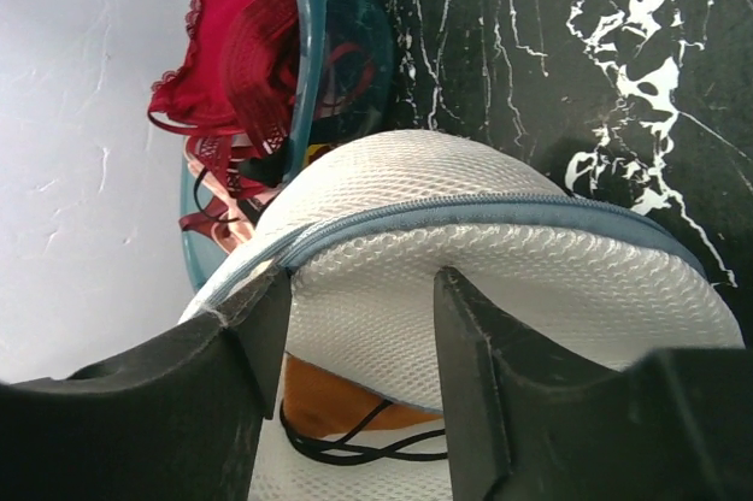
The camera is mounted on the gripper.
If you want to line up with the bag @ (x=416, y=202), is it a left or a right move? Right.
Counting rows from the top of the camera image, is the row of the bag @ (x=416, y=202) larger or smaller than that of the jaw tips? Smaller.
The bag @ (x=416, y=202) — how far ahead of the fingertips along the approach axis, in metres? 0.011 metres.
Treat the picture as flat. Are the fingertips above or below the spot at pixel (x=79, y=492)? Above.
